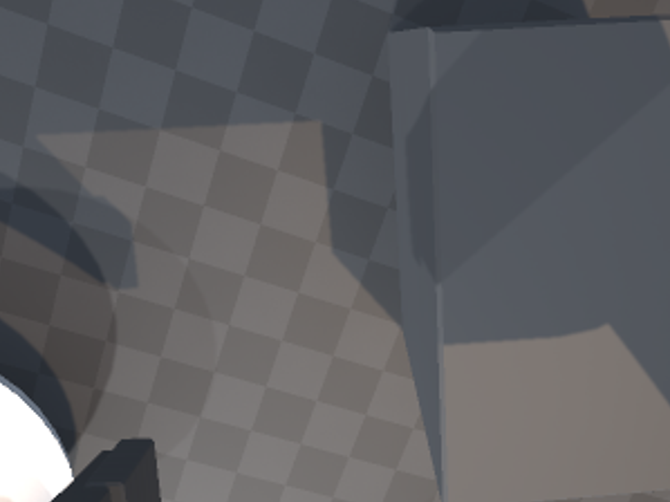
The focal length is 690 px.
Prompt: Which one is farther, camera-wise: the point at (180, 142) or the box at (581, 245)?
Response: It would be the point at (180, 142).

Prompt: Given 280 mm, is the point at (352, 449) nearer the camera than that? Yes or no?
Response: yes

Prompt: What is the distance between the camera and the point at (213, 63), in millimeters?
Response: I'd say 177 mm.

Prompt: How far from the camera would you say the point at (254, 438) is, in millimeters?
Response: About 208 mm.

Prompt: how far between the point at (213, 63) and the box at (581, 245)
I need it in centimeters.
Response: I get 10.9 cm.

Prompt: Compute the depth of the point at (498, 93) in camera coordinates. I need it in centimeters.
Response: Somewhere near 9.8 cm.

